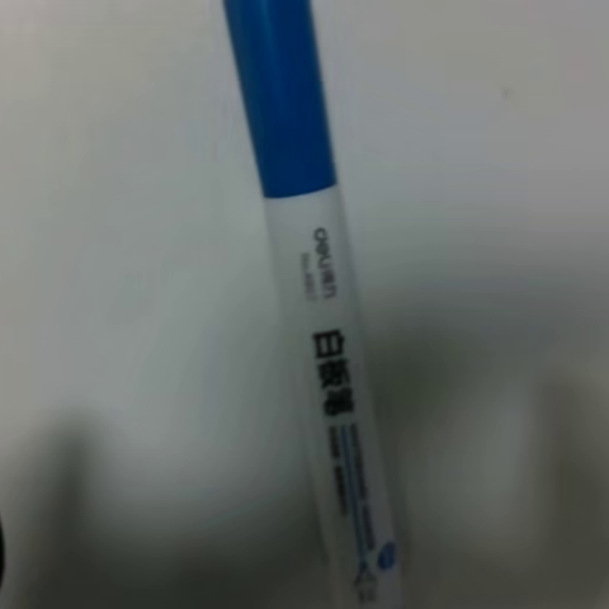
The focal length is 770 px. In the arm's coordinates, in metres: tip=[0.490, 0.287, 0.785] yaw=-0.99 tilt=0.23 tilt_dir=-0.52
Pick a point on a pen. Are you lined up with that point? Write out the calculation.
Pen: pixel (272, 31)
Going straight down, the gripper lands at: (264, 393)
Gap right in the picture ~ 0.001 m
Gap up in the picture ~ 0.071 m
Picture right, in the arm's axes = (cos(yaw), sin(yaw)) = (cos(-0.99), sin(-0.99)) = (0.549, -0.836)
Picture up, in the arm's axes = (-sin(yaw), cos(yaw)) = (0.836, 0.549)
Move = gap right * picture right + gap up * picture up = 0.001 * (0.549, -0.836) + 0.071 * (0.836, 0.549) = (0.060, 0.038) m
Target = tip + move = (0.490, 0.287) + (0.060, 0.038) = (0.550, 0.325) m
Length of the move = sqrt(0.060**2 + 0.038**2) = 0.071 m
Lined up (within 0.02 m)? 0.071 >= 0.02, so no
